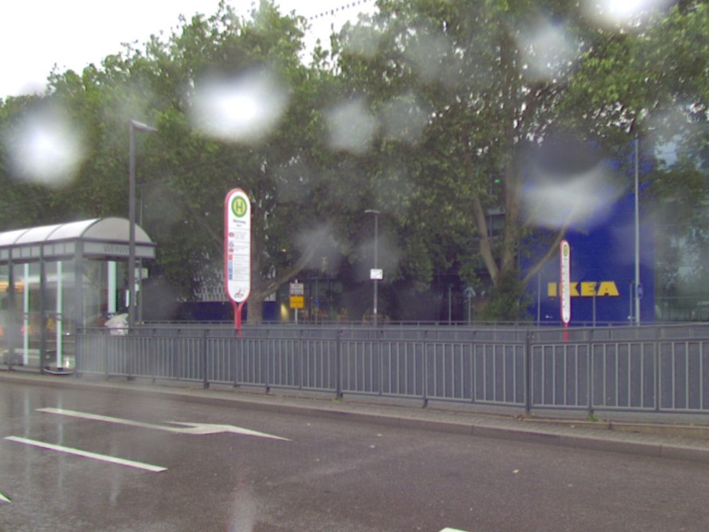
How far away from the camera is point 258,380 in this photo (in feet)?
37.5

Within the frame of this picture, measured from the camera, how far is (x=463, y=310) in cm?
6663

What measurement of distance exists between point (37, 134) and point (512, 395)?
148 ft

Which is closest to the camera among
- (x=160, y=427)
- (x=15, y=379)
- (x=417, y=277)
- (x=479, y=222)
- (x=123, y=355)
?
(x=160, y=427)

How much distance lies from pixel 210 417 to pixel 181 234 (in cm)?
4032

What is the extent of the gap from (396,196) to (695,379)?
2480cm

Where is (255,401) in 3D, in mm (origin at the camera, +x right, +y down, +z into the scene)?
(-1383, 1852, 10646)

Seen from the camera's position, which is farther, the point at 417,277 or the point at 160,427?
the point at 417,277

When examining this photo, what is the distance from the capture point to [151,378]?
13.1 meters

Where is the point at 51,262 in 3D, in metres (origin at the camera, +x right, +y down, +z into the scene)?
(-6.92, -0.07, 17.39)

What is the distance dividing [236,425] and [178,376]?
1554mm

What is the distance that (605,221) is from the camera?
58874 millimetres

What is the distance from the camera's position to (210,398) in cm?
1111

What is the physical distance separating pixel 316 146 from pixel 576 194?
14.7 m

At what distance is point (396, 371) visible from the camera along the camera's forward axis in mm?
9685

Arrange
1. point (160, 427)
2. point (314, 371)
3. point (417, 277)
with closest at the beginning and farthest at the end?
1. point (314, 371)
2. point (160, 427)
3. point (417, 277)

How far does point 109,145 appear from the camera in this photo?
39.3m

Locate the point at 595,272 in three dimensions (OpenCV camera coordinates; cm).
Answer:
(1861, 51, 5923)

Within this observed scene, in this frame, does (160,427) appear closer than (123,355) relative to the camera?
Yes

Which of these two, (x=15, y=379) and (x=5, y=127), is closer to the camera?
(x=15, y=379)

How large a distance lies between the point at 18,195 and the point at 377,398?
166 ft

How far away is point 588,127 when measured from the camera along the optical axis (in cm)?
2799

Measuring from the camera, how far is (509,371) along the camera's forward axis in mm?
8709
